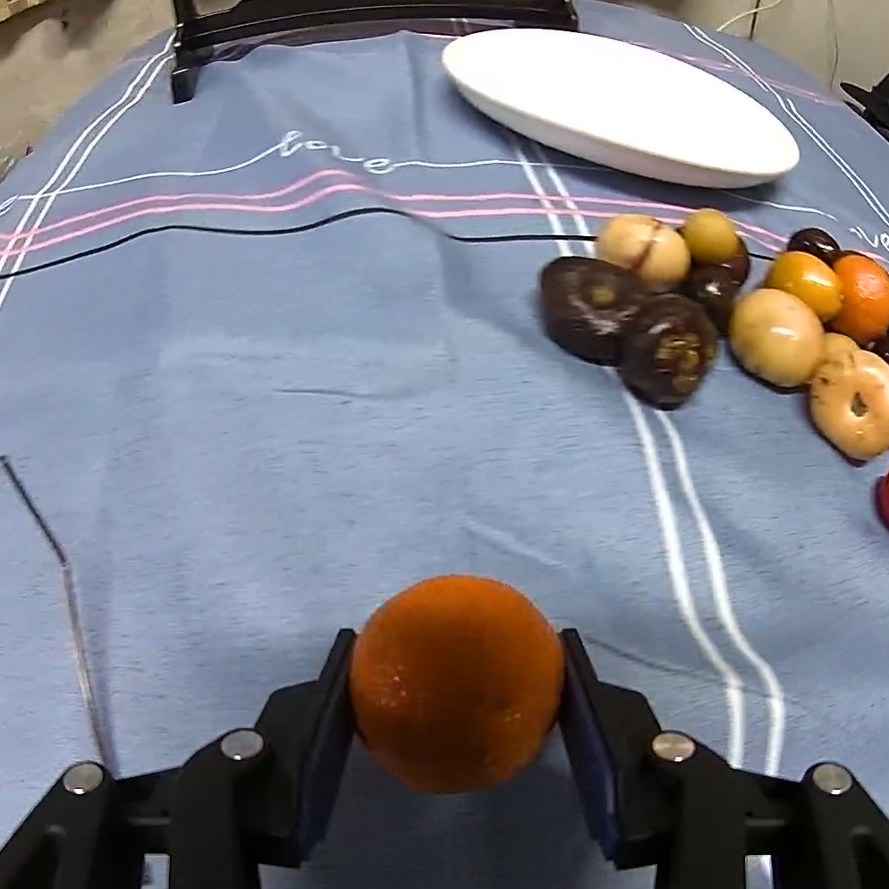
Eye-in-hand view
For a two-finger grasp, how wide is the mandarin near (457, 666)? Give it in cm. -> Around 3.9 cm
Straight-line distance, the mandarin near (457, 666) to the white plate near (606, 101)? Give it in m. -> Around 0.409 m
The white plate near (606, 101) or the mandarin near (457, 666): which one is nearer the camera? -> The mandarin
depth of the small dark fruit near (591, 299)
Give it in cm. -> Around 19.4 cm
